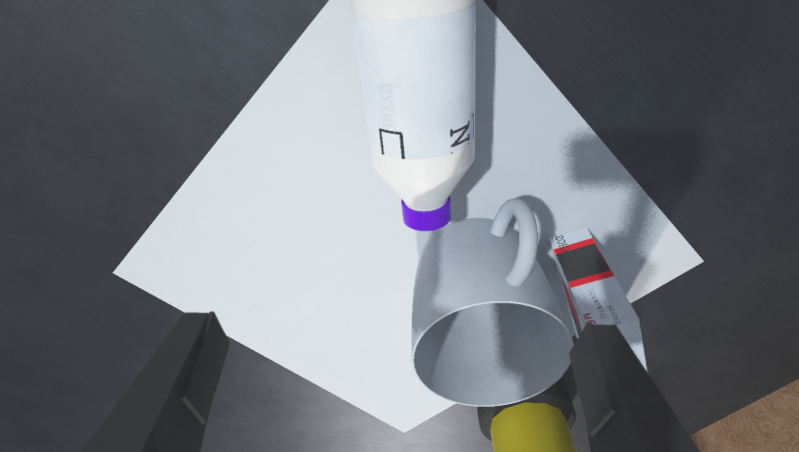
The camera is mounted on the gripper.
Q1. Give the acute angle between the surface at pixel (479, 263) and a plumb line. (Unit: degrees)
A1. 2°

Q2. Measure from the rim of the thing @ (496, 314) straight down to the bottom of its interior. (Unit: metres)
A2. 0.085 meters

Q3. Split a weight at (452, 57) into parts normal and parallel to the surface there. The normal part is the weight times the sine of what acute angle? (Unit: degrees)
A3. 56°

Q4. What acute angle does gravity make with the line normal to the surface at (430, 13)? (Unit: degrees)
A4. 14°

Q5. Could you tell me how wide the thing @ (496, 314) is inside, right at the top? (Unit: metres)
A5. 0.092 meters

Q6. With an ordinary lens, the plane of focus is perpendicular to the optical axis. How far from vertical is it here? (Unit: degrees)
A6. 55°

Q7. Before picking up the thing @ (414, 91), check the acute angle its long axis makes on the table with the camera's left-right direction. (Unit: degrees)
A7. 85°

